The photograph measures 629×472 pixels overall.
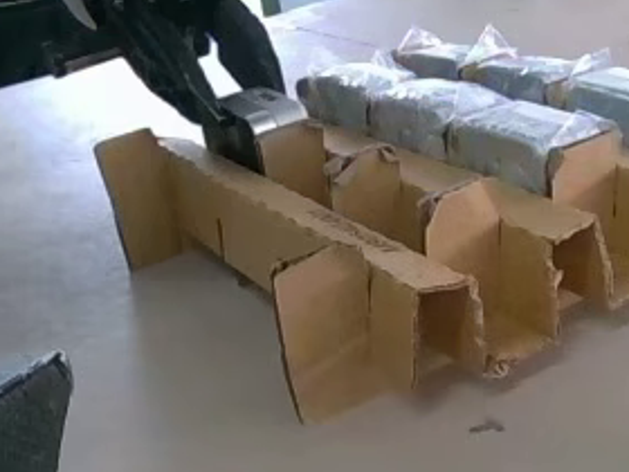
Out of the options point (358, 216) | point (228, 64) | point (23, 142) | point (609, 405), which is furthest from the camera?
point (23, 142)

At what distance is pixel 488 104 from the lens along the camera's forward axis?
0.31 metres

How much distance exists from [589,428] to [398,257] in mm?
66

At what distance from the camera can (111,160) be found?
0.33 m

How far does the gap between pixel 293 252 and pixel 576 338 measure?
9.0 cm

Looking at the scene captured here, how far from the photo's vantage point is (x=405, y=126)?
33.6cm

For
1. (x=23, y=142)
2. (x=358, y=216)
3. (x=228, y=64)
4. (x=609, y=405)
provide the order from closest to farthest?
(x=609, y=405), (x=358, y=216), (x=228, y=64), (x=23, y=142)

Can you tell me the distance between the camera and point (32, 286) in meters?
0.35

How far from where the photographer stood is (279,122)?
1.084 feet

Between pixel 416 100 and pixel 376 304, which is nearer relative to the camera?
pixel 376 304

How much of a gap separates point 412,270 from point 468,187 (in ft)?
0.11

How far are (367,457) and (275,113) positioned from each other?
0.15 meters

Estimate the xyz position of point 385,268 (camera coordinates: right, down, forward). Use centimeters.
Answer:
(1.8, 0.9, 23.4)

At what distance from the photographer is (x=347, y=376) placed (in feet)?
0.81

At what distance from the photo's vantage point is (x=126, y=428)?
25.1cm

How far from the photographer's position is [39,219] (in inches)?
16.28

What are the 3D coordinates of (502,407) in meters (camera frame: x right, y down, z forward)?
(0.049, 0.045, 0.232)

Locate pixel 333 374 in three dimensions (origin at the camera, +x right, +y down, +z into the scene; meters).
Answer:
(0.005, 0.038, 0.245)

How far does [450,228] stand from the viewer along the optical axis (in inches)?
9.85

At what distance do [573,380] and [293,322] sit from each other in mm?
77

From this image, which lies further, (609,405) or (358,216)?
(358,216)

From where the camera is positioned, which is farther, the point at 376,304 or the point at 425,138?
the point at 425,138
